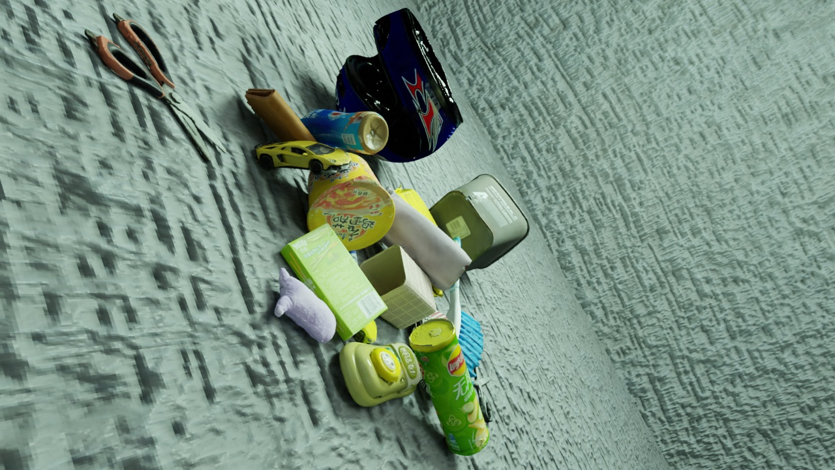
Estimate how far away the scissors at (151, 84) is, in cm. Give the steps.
Opposite edges: (112, 14), (210, 159)
Real span parallel to the image plane ≈ 22.8 cm
Span in pixels = √((210 − 112)² + (159 − 14)²) = 175 px
Focal length ≈ 600 px
Depth = focal length × real span ÷ span in pixels = 600 × 22.8 ÷ 175 = 78.2 cm
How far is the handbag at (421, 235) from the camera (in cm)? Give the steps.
Opposite edges: (391, 193), (469, 264)
Real span parallel to the image plane ≈ 19.1 cm
Span in pixels = √((469 − 391)² + (264 − 193)²) = 105 px
Depth = focal length × real span ÷ span in pixels = 600 × 19.1 ÷ 105 = 109.1 cm
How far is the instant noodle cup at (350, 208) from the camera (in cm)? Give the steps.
Opposite edges: (350, 152), (350, 251)
Real span parallel to the image plane ≈ 15.8 cm
Span in pixels = 251 − 152 = 99 px
Depth = focal length × real span ÷ span in pixels = 600 × 15.8 ÷ 99 = 95.8 cm
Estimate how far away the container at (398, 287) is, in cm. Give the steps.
Opposite edges: (381, 251), (417, 322)
Real span parallel to the image plane ≈ 13.3 cm
Span in pixels = √((417 − 381)² + (322 − 251)²) = 80 px
Depth = focal length × real span ÷ span in pixels = 600 × 13.3 ÷ 80 = 99.8 cm
